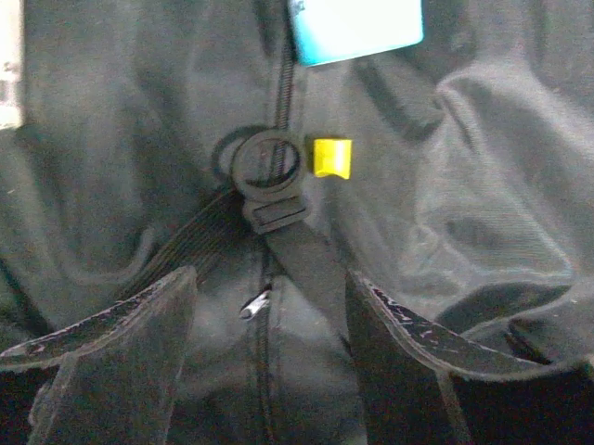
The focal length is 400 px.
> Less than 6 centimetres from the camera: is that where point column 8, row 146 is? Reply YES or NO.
NO
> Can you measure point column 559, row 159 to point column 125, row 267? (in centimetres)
18.5
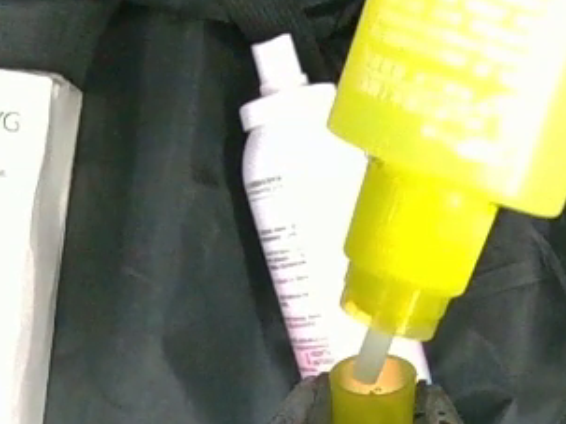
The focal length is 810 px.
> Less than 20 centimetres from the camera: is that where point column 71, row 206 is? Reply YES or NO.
NO
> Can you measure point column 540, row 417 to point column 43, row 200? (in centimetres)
19.3
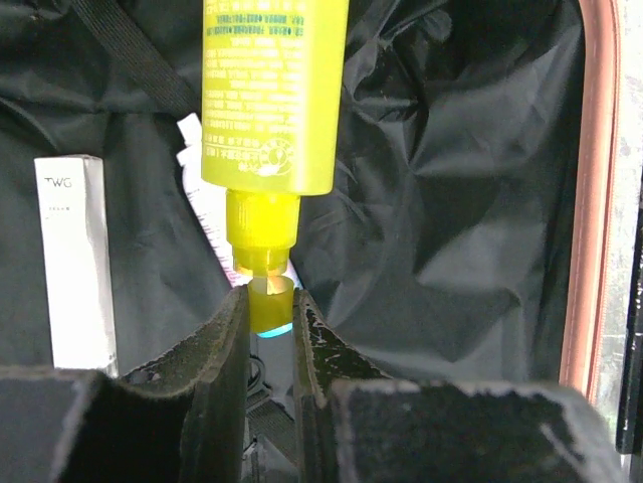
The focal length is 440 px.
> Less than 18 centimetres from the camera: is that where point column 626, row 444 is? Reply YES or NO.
NO
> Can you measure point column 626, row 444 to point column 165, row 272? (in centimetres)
44.1
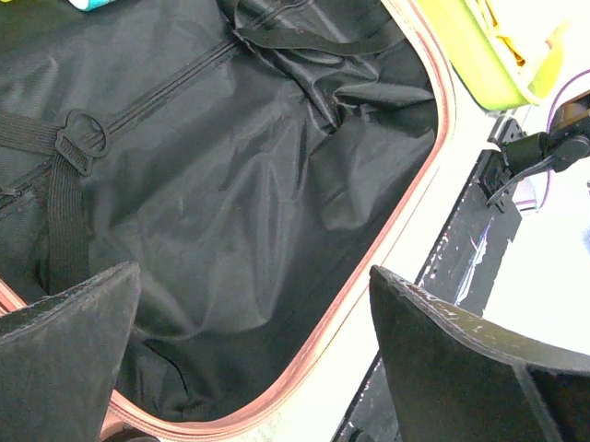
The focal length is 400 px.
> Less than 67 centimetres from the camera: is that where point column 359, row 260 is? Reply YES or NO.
YES
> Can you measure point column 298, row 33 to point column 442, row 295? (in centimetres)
35.2
